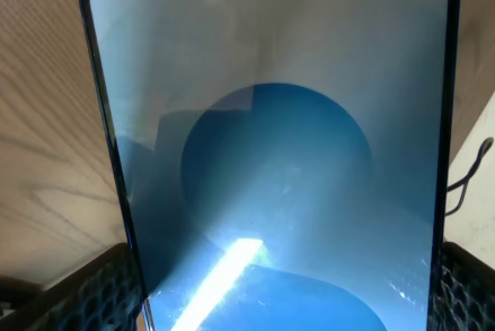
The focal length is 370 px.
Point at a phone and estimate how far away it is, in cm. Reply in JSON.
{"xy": [271, 40], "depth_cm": 7.3}
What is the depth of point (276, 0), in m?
0.071
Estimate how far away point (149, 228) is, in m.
0.088
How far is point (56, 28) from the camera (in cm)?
22.8
